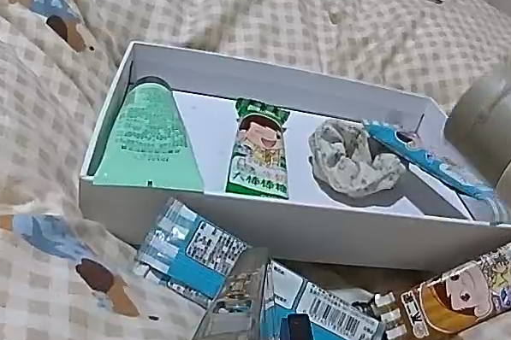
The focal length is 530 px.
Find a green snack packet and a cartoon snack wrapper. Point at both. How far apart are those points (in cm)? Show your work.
Green snack packet: at (258, 160), depth ≈ 35.0 cm
Cartoon snack wrapper: at (475, 296), depth ≈ 28.3 cm
Offset in the image plane ≈ 15.0 cm
Depth offset = 35.0 − 28.3 = 6.7 cm
Distance = √(offset in the image plane² + depth offset²) = √(15.0² + 6.7²) = 16.4 cm
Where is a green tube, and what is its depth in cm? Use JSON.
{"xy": [147, 147], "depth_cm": 28.0}
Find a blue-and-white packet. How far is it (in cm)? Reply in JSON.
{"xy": [210, 254], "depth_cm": 24.9}
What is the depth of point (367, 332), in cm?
26.9
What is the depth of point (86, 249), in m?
0.21
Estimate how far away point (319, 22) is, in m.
0.51
